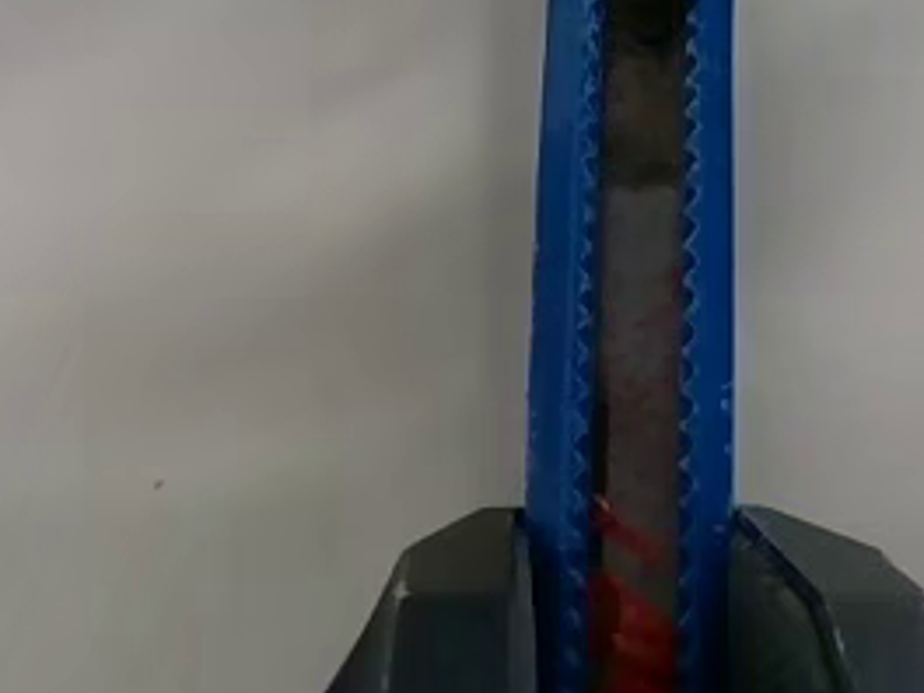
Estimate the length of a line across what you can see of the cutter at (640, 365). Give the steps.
Real size ≈ 1.4 cm
Edges: (531, 364), (734, 366)
Apparent size = √((734 - 531)² + (366 - 364)²) = 203 px
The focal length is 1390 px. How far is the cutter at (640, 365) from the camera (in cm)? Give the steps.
Distance from the camera = focal length × real size / apparent size = 1390 × 1.4 / 203 = 9.6 cm
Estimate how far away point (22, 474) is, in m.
0.109
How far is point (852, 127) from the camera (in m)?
0.122
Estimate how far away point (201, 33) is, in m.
0.124
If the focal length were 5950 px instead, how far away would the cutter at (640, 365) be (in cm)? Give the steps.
Distance from the camera = focal length × real size / apparent size = 5950 × 1.4 / 203 = 41.0 cm
